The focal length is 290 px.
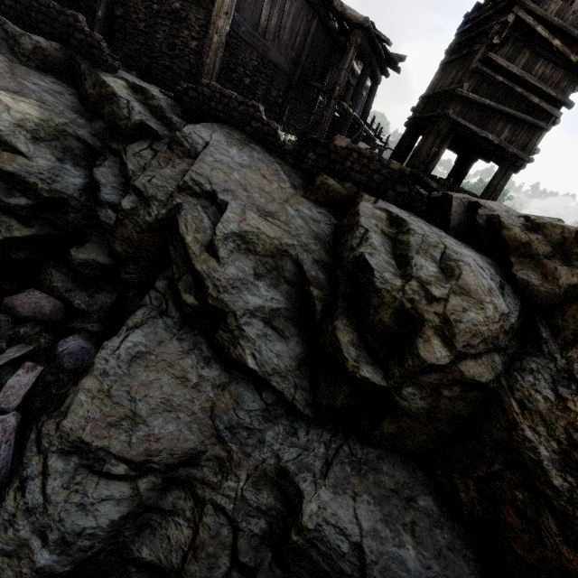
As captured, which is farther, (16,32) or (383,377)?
(16,32)

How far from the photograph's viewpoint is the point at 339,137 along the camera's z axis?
6375 millimetres

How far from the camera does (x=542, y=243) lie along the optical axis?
457cm

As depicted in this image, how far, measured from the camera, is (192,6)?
887cm

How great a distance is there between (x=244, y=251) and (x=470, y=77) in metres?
10.3

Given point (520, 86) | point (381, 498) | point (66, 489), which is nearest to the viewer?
point (66, 489)

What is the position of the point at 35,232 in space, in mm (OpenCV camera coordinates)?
(-5246, -1169, 5984)

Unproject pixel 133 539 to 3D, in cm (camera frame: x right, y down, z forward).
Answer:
(-210, 338, 389)

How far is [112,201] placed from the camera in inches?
248

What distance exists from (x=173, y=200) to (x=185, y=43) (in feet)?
23.0

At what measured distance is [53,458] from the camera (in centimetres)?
377

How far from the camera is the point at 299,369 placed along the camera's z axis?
4980 mm

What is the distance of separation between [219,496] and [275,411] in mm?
1379

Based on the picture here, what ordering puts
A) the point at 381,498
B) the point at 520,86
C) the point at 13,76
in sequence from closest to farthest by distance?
the point at 381,498
the point at 13,76
the point at 520,86

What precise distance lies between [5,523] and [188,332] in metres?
3.10

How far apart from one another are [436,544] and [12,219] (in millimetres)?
9177

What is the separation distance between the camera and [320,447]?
177 inches

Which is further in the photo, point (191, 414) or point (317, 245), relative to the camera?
point (317, 245)

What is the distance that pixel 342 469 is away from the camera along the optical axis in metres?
4.27

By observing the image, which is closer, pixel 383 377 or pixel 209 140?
pixel 383 377

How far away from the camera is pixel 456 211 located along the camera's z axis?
5887 mm

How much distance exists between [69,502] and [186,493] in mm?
1425

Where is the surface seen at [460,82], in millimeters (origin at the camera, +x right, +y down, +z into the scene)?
(5843, -7046, 9867)
